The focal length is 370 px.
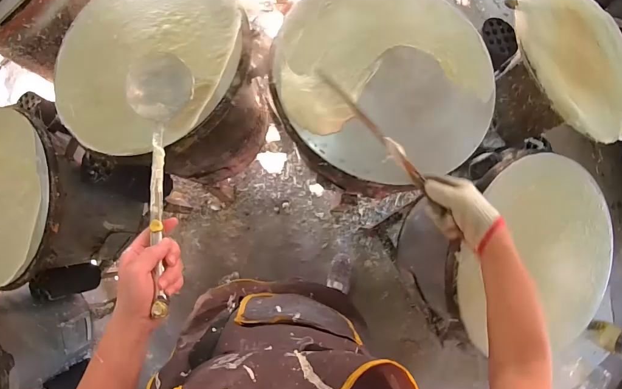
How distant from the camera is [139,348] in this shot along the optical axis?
1.189 ft

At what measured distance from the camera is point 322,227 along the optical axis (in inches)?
55.08

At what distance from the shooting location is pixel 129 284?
1.169 ft

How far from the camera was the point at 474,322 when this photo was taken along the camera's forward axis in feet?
1.87

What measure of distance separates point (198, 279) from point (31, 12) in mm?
1069

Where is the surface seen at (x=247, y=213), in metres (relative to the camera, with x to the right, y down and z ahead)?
(-0.243, 0.074, 1.414)

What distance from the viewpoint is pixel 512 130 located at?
0.95 meters

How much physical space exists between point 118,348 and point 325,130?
427mm

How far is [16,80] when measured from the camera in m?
1.41

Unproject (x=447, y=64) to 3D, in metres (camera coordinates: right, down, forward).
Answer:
(0.246, -0.224, 0.599)

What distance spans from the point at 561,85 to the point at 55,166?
3.333 feet

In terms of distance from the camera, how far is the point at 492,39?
0.74 metres

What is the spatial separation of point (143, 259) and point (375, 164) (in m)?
0.38

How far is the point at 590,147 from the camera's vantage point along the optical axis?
5.272 feet

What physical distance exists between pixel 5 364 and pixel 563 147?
2.37 meters

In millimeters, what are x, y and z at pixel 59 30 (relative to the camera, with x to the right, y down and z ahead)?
(-587, -394, 676)

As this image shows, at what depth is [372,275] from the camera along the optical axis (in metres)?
1.41

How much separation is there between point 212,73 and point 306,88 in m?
0.17
